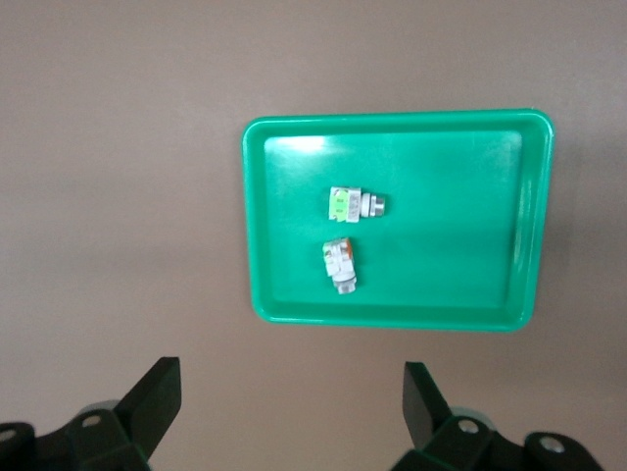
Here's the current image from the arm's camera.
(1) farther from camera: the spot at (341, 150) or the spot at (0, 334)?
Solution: the spot at (0, 334)
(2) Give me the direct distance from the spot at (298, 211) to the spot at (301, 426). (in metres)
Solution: 0.317 m
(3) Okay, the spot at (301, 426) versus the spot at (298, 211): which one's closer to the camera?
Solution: the spot at (298, 211)
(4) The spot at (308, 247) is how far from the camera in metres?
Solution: 0.482 m
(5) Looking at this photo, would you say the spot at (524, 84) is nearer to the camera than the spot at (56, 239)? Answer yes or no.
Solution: yes
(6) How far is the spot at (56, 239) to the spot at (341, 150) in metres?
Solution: 0.412 m
